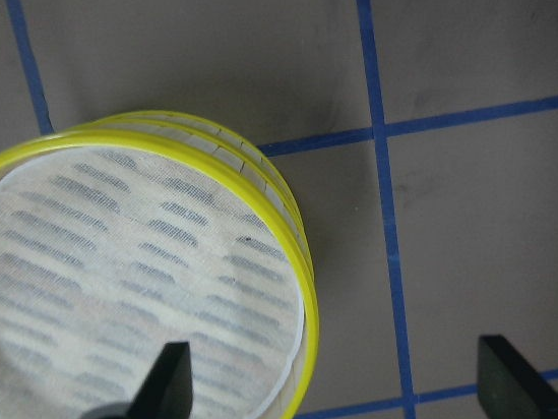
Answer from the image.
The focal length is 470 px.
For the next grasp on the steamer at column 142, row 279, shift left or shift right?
left
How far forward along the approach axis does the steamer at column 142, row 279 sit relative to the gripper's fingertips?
around 12.3 cm
